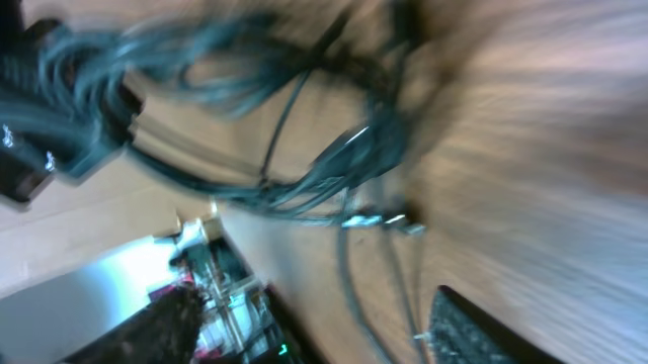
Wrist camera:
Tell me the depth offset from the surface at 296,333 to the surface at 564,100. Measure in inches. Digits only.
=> -15.0
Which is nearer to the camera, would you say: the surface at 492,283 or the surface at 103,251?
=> surface at 492,283
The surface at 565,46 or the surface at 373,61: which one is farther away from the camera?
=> surface at 373,61
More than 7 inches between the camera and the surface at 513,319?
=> No
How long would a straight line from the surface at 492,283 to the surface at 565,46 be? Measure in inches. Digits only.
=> 3.6
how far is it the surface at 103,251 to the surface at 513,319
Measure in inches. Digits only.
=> 37.0
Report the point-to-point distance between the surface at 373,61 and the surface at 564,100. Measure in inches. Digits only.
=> 3.2
